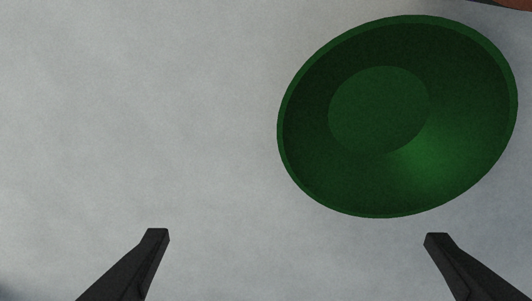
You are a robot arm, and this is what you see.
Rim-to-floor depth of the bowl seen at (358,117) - 2.8 cm
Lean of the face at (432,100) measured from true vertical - 49 deg
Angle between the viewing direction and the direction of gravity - 32 deg
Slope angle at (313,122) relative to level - 44 deg
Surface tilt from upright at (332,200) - 31 deg
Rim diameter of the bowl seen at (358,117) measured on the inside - 11.0 cm
